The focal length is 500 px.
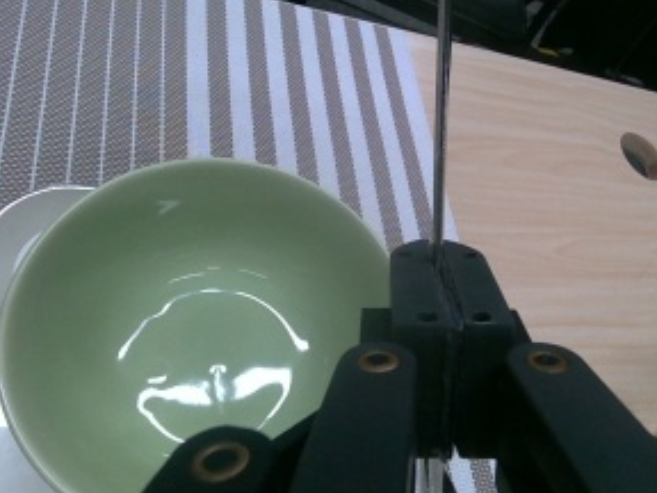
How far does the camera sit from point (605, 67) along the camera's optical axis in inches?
54.62

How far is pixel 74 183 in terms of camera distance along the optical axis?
234 millimetres

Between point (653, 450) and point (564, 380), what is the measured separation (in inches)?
0.59

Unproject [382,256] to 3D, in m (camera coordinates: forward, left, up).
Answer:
(0.186, -0.021, -0.004)

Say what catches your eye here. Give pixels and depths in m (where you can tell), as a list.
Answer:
- metal spoon [443,115]
- green bowl [185,309]: 0.216 m

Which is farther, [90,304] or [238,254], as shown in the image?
[238,254]

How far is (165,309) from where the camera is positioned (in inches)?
8.47

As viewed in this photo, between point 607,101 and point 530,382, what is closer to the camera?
point 530,382

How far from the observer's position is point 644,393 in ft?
0.926

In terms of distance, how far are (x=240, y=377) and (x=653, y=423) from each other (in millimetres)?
245

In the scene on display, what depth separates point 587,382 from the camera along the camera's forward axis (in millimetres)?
64

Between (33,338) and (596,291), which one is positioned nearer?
(33,338)

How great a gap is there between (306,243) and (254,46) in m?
0.162

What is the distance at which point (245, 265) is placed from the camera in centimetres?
21.5

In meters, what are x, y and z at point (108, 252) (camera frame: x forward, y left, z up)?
(0.176, 0.074, -0.002)

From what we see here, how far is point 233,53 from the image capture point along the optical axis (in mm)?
298

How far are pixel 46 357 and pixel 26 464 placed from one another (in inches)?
2.24

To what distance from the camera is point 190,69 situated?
28.3 cm
